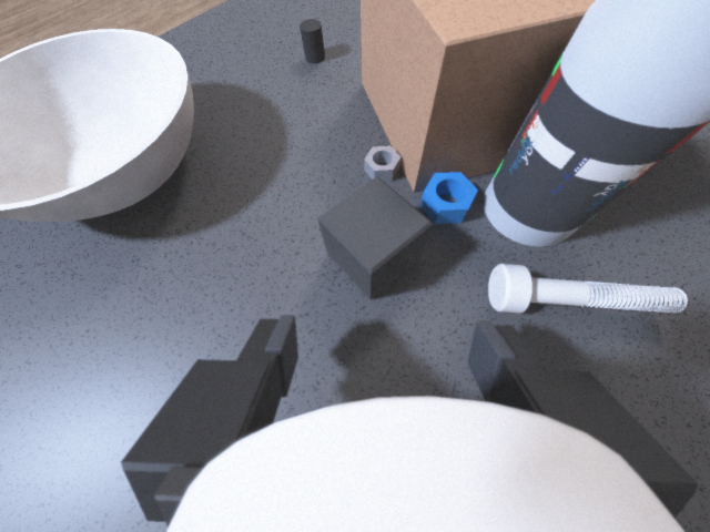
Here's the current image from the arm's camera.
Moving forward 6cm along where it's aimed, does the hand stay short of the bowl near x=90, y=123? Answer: yes
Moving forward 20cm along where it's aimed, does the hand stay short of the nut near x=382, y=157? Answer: no
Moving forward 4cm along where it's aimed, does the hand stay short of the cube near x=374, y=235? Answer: no
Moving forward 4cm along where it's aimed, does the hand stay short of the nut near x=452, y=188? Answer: yes
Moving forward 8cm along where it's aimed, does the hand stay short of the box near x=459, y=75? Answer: no
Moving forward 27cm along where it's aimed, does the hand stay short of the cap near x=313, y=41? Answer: no
